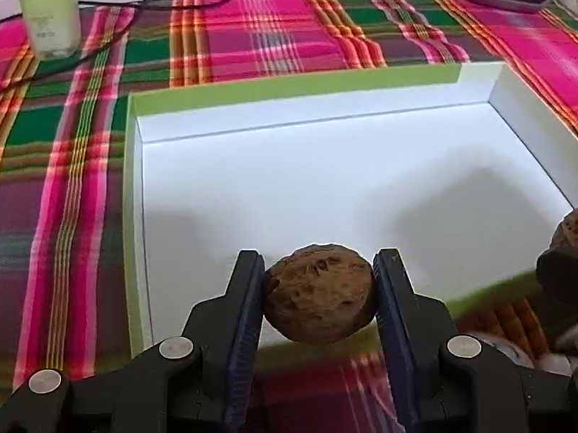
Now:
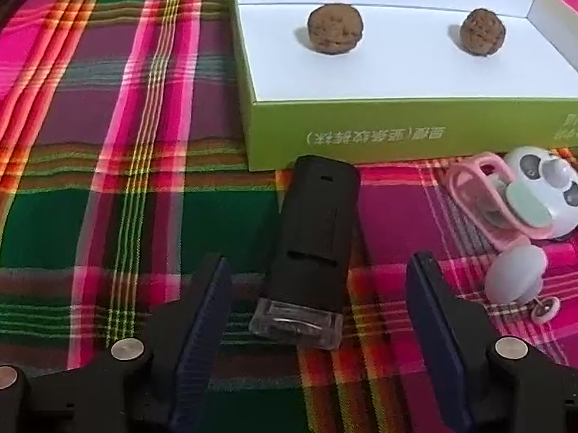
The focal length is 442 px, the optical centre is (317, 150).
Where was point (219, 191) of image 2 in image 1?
hidden
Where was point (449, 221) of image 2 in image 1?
[375, 431]
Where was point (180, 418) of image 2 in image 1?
on the gripper
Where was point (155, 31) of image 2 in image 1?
[62, 188]
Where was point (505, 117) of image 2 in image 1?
hidden
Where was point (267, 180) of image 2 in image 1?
hidden
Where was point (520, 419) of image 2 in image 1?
on the gripper
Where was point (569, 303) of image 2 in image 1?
out of view
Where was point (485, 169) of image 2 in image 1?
hidden
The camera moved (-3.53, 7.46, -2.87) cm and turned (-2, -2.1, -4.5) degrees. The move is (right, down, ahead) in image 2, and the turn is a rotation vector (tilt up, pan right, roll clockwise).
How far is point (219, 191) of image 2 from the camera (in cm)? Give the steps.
Same point in image 1: hidden, so can't triangulate
Estimated depth ≈ 17.0 cm
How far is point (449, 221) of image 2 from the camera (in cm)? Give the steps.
Same point in image 1: (375, 431)
Lens distortion: too large to triangulate
Estimated depth ≈ 17.4 cm
